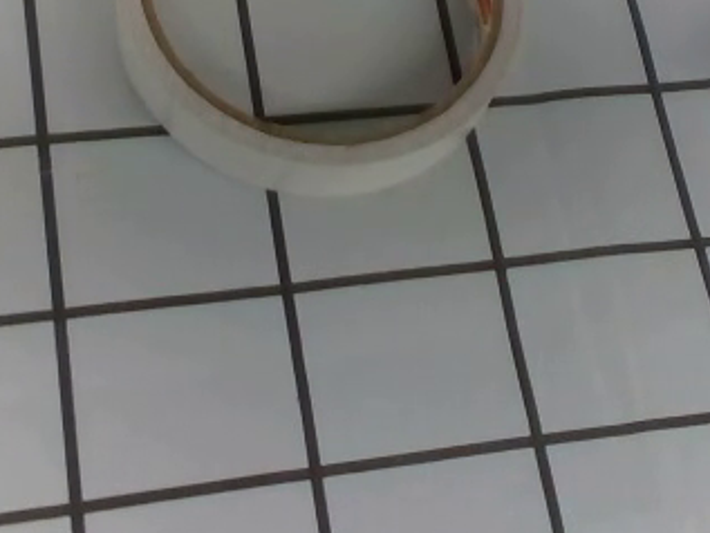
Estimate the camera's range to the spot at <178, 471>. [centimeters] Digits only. 29.4
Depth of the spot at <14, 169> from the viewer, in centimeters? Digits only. 31.2
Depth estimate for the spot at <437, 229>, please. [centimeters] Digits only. 32.4
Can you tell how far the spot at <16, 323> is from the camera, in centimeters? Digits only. 30.0
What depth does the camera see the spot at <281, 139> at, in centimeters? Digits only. 30.6
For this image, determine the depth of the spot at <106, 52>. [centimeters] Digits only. 32.7
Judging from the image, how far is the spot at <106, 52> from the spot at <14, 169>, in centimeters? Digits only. 3.7
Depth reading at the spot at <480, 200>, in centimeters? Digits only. 32.8
